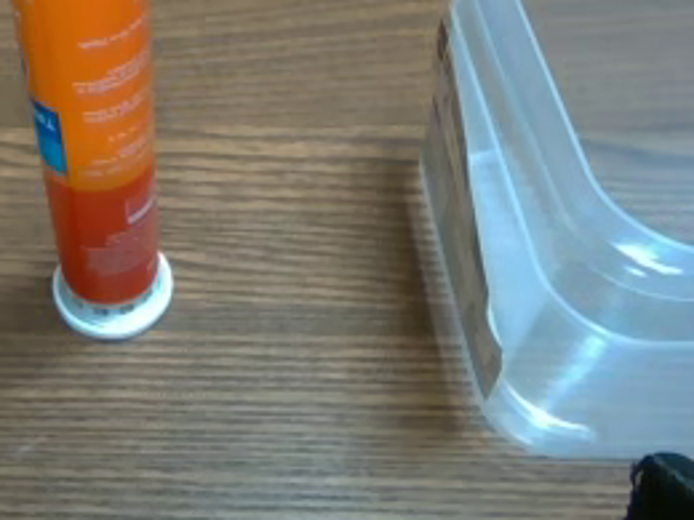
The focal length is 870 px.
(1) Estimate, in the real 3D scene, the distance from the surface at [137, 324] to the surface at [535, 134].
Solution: 0.12 m.
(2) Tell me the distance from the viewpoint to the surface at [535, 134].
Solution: 0.18 m.
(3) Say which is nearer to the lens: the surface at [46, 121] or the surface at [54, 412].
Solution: The surface at [46, 121].
